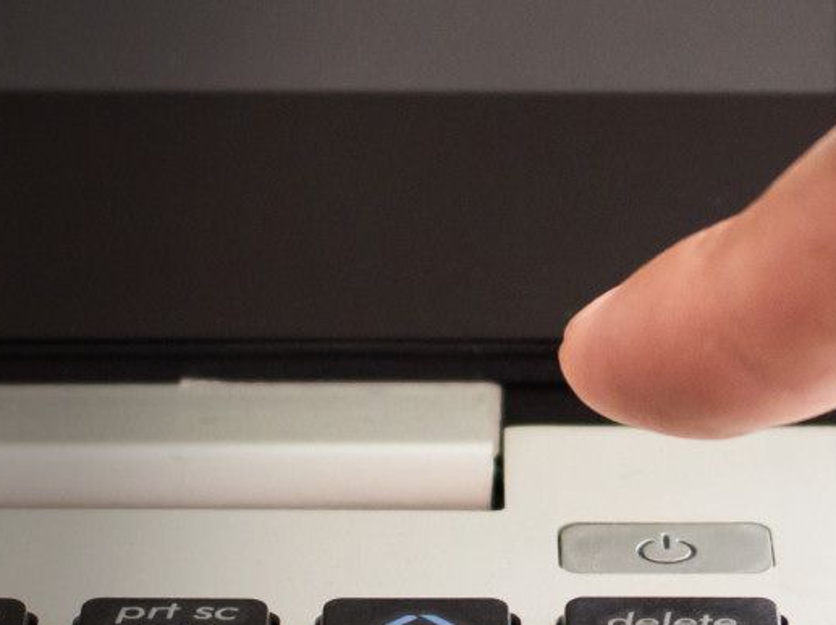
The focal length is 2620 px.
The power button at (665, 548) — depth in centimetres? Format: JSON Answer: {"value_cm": 18.7}
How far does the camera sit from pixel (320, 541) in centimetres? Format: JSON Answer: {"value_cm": 18.7}
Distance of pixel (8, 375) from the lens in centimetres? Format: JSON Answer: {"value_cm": 20.1}
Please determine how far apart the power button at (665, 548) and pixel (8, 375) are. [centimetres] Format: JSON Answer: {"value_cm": 5.4}
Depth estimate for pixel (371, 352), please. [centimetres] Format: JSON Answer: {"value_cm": 20.1}
